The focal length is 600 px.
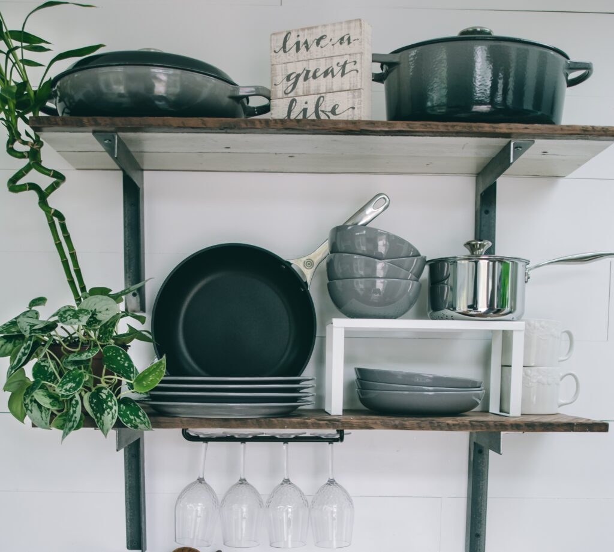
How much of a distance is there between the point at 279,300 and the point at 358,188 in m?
0.29

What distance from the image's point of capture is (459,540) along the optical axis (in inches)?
49.0

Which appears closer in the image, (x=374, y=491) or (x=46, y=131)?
(x=46, y=131)

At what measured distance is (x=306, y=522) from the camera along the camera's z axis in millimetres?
1119

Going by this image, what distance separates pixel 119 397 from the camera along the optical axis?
0.94m

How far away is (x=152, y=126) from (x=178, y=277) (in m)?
0.32

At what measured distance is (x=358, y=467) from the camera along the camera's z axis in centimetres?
124

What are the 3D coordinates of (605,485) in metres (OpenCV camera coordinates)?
(0.63, 0.44, 1.26)

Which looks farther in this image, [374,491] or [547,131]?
[374,491]

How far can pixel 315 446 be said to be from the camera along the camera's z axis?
124cm

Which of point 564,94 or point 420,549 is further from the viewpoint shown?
point 420,549

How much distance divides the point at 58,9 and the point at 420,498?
4.19ft

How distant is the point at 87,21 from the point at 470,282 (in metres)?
0.95

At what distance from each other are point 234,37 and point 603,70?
0.79 m

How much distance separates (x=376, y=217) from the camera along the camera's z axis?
1260 millimetres

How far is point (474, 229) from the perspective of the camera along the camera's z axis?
126 centimetres

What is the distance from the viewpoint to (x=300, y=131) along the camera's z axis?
0.99 m

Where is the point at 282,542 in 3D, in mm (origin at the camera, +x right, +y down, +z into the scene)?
(-45, 491, 1097)

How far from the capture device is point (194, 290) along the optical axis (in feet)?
3.93

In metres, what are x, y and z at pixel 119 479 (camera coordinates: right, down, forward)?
(-0.39, 0.42, 1.23)

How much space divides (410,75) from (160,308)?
63 cm
